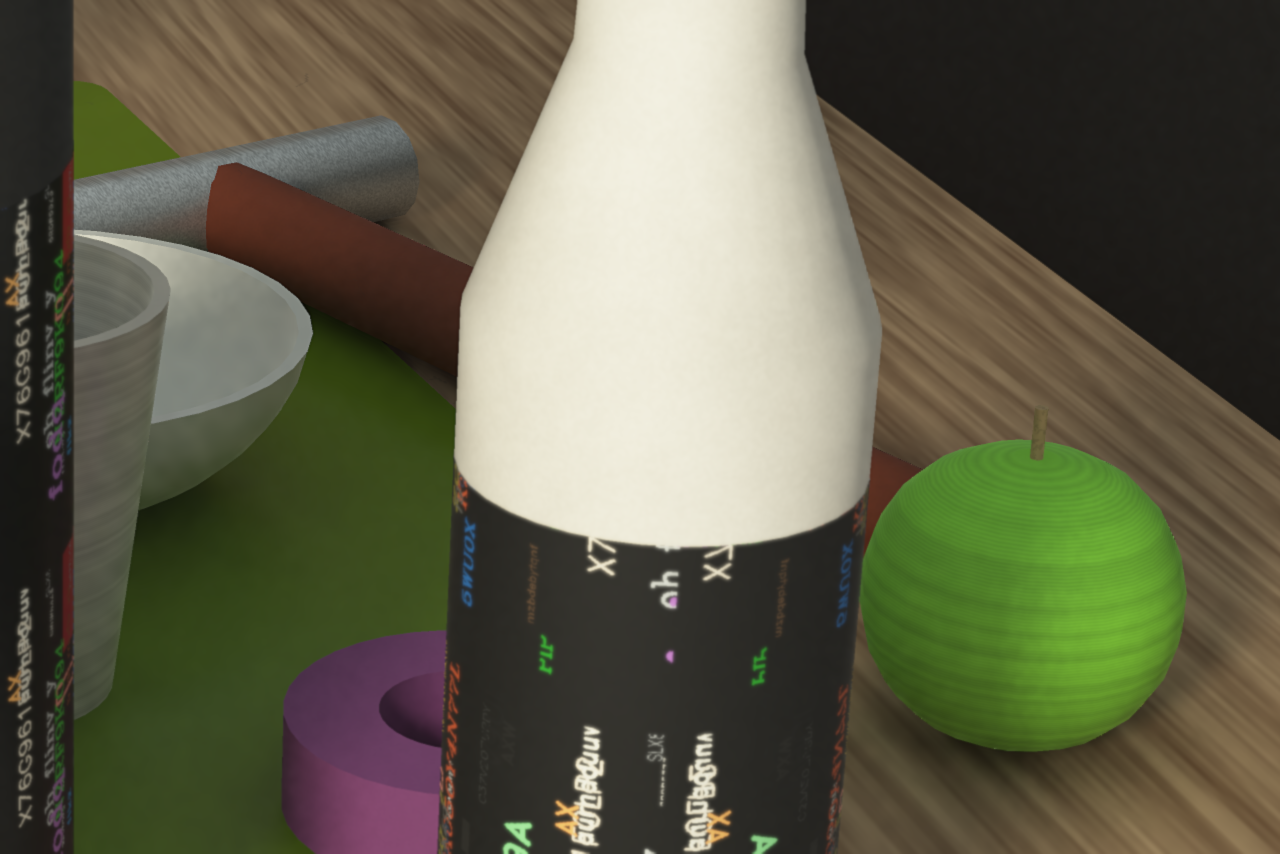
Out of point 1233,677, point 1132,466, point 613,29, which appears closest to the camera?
point 613,29

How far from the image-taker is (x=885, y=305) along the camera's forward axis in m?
0.945

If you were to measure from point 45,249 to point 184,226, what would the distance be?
40.2 cm

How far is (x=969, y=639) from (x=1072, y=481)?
0.036 metres

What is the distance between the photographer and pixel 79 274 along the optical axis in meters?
0.722

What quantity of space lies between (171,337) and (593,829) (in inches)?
13.15

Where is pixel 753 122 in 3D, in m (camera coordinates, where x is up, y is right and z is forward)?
(0.041, 0.015, 0.512)

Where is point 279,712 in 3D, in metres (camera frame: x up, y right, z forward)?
(-0.054, -0.068, 0.719)

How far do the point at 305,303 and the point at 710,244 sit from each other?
0.411m

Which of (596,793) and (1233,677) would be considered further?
(1233,677)

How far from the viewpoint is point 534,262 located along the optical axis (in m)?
0.519

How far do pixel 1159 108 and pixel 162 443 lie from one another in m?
0.592

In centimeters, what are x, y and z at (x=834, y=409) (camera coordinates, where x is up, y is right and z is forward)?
(0.2, 2.7, 52.3)

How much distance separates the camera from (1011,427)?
875 mm

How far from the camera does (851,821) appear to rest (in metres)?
0.692

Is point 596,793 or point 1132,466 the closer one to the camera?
point 596,793

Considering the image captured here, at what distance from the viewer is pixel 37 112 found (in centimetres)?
51.4

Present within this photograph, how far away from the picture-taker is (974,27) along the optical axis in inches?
55.09

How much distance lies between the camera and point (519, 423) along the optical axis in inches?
20.54

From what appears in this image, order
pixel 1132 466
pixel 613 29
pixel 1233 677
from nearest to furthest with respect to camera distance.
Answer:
pixel 613 29, pixel 1233 677, pixel 1132 466

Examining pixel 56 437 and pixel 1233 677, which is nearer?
pixel 56 437

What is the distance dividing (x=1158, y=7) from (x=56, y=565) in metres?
0.784

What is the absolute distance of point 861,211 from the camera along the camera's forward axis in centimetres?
101.1
